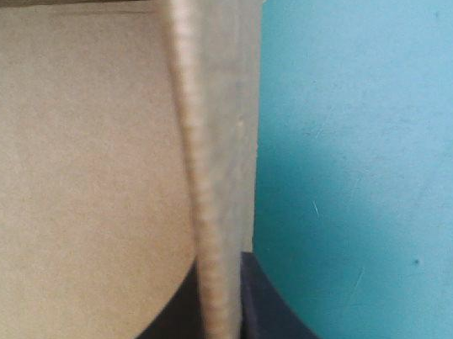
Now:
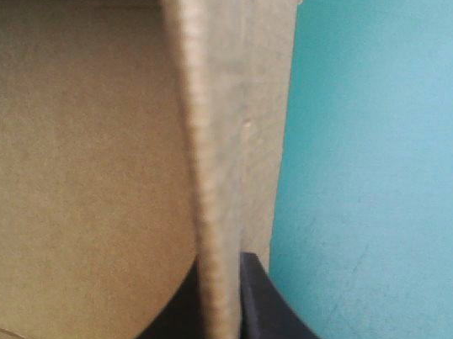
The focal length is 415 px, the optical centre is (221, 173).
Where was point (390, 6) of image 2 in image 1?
out of view
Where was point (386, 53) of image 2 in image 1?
out of view
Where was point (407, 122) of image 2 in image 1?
out of view
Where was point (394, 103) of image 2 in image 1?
out of view
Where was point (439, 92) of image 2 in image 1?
out of view
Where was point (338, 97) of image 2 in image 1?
out of view
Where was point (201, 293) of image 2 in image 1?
on the gripper
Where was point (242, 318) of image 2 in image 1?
on the gripper
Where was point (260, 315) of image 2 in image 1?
on the gripper
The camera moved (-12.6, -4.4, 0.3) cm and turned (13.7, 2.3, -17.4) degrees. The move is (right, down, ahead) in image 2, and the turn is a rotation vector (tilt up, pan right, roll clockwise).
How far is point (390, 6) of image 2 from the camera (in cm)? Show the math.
Same point in image 1: out of view, so can't triangulate
Depth by eye ≈ 41.9 cm
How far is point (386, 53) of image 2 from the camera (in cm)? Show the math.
Same point in image 1: out of view, so can't triangulate
Depth by eye ≈ 40.1 cm
